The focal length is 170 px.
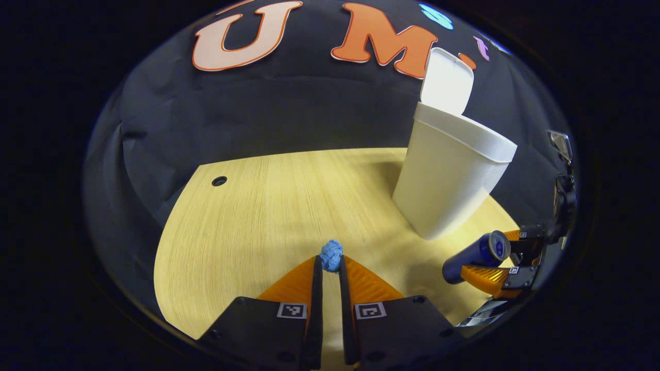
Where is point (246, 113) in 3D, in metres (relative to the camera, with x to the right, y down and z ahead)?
(-0.242, -0.251, 0.399)

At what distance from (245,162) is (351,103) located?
1.424ft

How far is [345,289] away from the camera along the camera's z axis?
0.264 feet

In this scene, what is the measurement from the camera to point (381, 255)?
34.3 centimetres

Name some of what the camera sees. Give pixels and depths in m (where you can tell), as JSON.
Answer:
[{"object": "white bin", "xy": [448, 180], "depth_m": 0.252}, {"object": "can", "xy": [477, 250]}, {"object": "small blue crumpled paper", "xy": [331, 255]}, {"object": "wooden table", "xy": [267, 206], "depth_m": 0.417}]

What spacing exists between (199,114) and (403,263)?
71.8 cm

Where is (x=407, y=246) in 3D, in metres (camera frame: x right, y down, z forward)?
(0.198, 0.165, 0.360)

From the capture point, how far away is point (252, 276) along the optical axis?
27.2cm

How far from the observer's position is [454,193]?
9.69 inches

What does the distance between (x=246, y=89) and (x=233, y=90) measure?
0.040 m

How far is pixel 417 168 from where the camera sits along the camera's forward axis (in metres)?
0.334

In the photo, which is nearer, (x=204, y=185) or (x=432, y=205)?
(x=432, y=205)

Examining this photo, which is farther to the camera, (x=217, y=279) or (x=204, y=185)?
(x=204, y=185)

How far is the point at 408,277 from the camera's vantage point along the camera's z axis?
11.51 inches

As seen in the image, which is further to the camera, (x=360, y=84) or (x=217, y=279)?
(x=360, y=84)

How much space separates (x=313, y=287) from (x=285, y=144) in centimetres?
53.6

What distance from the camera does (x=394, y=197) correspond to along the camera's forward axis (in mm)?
461

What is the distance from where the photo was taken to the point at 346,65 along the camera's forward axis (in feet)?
1.136
